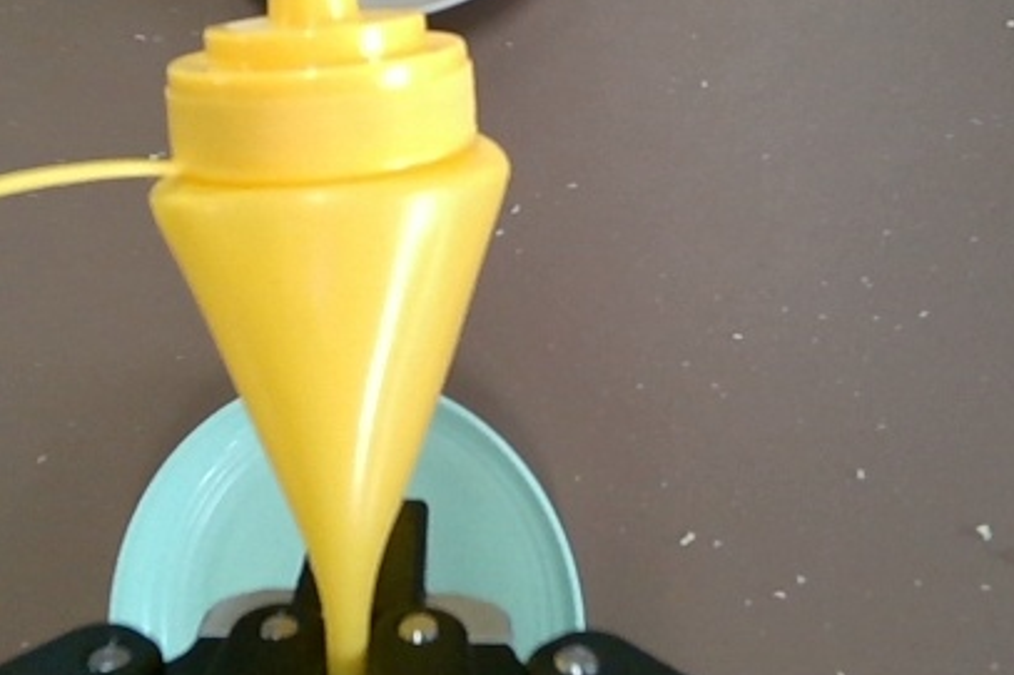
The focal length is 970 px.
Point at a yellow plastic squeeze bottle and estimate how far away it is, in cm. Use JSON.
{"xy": [327, 202], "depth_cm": 11.2}
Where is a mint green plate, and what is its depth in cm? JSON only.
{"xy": [213, 534], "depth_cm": 41.8}
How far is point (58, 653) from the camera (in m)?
0.110
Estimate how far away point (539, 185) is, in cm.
42.5
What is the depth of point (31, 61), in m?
0.507
